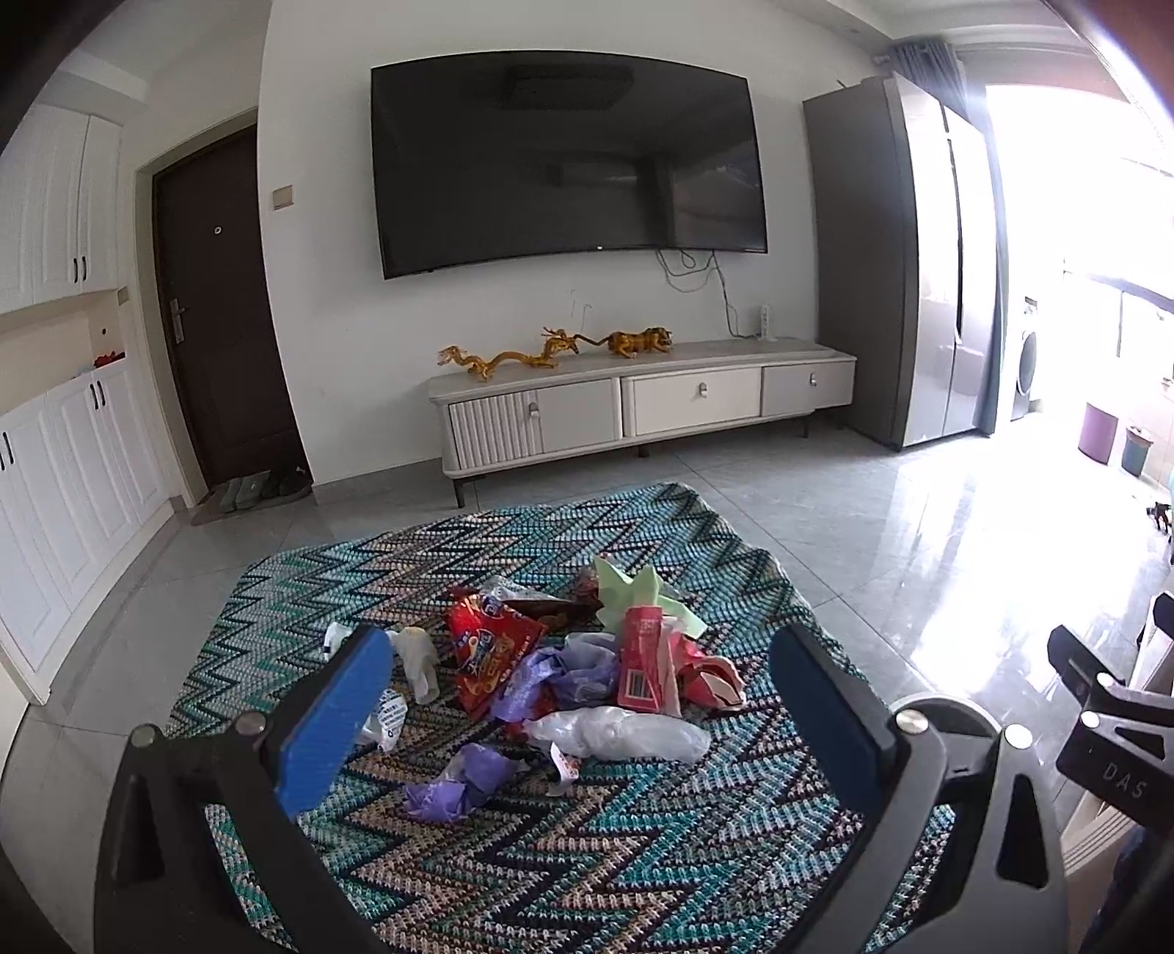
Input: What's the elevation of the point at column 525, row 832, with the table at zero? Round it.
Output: Its height is 0 cm.
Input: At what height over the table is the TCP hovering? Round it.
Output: The tips are 17 cm up.
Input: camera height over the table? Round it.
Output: The camera is at 27 cm.
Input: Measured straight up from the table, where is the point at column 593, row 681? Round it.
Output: It's 3 cm up.
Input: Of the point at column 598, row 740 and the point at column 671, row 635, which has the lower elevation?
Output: It's the point at column 598, row 740.
